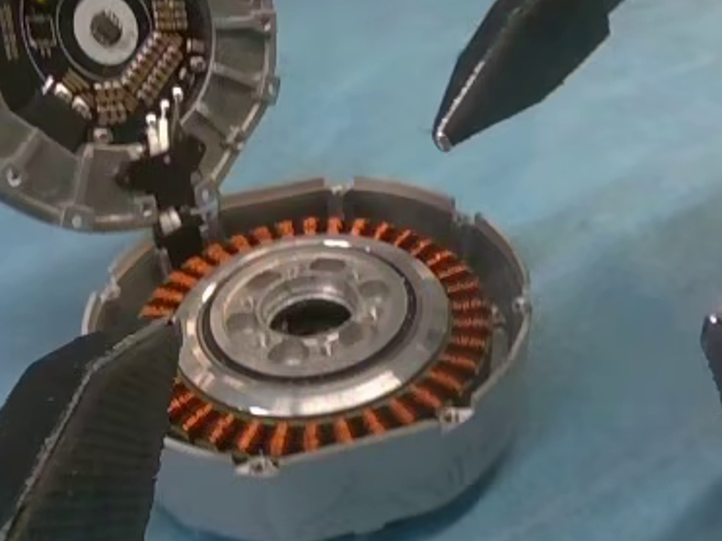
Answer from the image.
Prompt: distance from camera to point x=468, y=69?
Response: 6.3 inches

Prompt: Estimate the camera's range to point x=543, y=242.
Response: 8.8 inches

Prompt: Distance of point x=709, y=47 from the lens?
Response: 13.1 inches

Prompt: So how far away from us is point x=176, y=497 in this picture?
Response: 5.5 inches

